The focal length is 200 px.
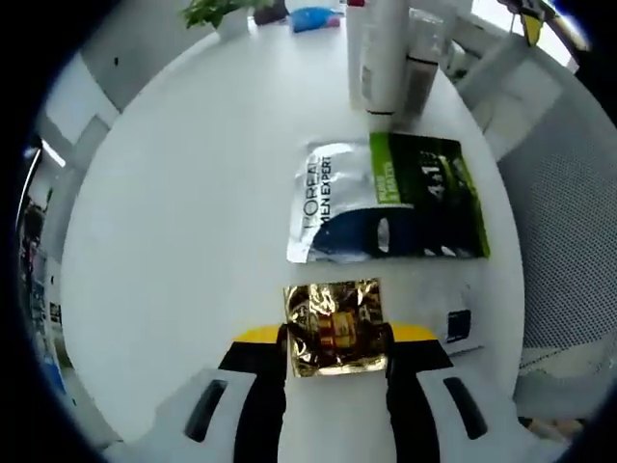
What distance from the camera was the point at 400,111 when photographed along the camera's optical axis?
141 mm

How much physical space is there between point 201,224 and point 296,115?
147 millimetres

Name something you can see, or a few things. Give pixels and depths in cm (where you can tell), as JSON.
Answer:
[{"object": "bottle", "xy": [420, 58]}, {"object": "white table", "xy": [184, 222], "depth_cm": 16.2}, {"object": "white tube", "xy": [378, 53]}, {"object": "crinkled gold sachet", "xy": [336, 328], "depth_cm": 12.2}, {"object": "dark label", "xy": [455, 324], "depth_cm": 11.7}]

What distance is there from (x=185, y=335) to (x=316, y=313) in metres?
0.121

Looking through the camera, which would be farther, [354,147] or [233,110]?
[233,110]

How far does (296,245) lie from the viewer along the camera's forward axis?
143mm

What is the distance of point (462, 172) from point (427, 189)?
4.9cm

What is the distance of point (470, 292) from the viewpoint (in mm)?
123

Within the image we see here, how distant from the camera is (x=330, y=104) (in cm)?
19.2

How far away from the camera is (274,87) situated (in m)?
0.218

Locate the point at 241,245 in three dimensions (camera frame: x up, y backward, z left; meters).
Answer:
(-0.007, -0.149, 0.068)

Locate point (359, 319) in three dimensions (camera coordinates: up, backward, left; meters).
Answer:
(-0.053, -0.123, -0.020)

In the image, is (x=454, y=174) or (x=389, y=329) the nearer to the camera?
(x=389, y=329)

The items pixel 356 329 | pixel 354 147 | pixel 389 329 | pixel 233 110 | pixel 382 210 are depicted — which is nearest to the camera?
pixel 389 329

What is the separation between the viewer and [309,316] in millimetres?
126

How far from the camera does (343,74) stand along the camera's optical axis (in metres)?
0.216

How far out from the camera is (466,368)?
0.105 metres

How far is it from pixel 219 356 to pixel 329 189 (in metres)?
0.159
